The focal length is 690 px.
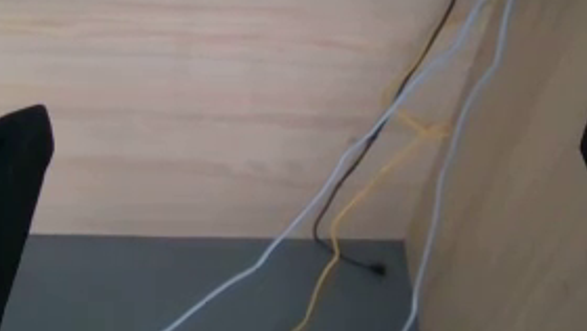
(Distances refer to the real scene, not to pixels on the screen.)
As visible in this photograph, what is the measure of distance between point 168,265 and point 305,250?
26.0cm

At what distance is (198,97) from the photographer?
1.096 metres

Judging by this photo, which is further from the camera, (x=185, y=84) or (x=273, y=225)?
(x=273, y=225)

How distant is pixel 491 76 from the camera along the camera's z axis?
0.999 m

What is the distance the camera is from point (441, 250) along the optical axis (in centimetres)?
118.7

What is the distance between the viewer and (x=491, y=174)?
997mm

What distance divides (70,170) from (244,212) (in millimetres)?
324

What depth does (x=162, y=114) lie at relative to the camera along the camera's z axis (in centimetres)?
112.1

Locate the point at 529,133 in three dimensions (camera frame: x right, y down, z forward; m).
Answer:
(0.294, -0.040, 0.890)

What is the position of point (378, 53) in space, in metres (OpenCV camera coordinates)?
(0.125, -0.164, 1.045)

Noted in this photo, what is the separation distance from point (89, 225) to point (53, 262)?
9.4cm

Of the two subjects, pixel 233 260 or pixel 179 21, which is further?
pixel 233 260

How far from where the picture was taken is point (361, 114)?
3.727ft

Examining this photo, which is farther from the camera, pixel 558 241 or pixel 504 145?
pixel 504 145

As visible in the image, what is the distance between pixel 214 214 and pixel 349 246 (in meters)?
0.269

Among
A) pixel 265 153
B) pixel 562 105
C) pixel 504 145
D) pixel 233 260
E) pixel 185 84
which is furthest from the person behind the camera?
pixel 233 260

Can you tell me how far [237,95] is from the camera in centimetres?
110.0

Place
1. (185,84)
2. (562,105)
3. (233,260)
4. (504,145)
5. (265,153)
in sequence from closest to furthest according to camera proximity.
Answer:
(562,105) → (504,145) → (185,84) → (265,153) → (233,260)

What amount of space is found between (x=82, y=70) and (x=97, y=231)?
0.412m

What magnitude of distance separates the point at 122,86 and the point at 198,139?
0.524ft

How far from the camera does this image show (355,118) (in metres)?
1.144

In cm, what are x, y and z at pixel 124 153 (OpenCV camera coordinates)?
(-28.4, -1.8, 118.7)

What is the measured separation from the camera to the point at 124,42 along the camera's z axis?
101.3 cm
